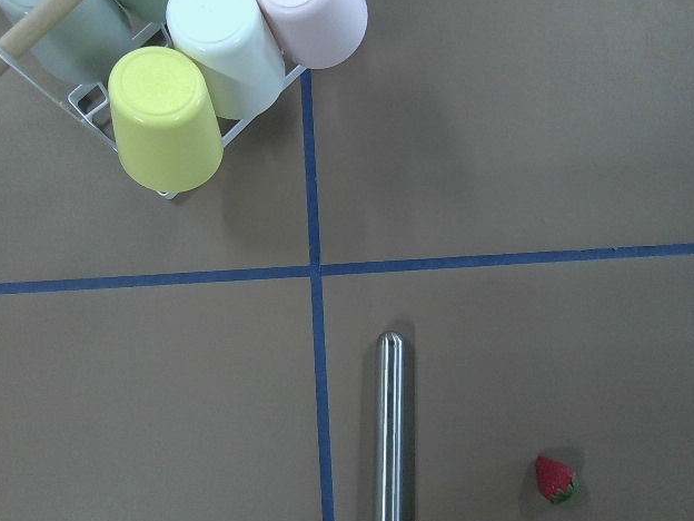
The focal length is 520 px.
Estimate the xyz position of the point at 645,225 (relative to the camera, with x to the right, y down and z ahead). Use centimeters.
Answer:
(26.7, -3.1, 46.1)

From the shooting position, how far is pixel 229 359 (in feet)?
1.474

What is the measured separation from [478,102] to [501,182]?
77mm

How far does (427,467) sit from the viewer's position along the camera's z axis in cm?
43.6

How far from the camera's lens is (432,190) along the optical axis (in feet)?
1.534

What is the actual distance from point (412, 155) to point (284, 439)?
0.274 metres

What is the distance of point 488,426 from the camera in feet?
1.441

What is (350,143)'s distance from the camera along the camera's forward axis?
1.556 feet

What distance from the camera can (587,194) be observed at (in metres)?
0.466

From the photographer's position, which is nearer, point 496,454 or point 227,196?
point 496,454

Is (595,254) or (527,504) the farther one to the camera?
(595,254)

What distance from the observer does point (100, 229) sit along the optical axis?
1.528 ft

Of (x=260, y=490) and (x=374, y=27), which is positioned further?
(x=374, y=27)

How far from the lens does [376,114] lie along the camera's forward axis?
1.567 ft

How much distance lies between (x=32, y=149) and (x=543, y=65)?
0.479 metres

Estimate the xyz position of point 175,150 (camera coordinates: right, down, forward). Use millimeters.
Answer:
(-113, -72, 342)

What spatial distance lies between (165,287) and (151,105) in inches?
7.51

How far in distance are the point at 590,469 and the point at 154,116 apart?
17.05 inches

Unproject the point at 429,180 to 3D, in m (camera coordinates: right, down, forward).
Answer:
(0.075, -0.072, 0.469)

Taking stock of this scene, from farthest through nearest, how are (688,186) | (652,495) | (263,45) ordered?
(688,186), (652,495), (263,45)

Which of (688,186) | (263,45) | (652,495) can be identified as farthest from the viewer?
(688,186)

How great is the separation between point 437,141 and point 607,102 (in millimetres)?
162

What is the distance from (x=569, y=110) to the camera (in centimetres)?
47.6
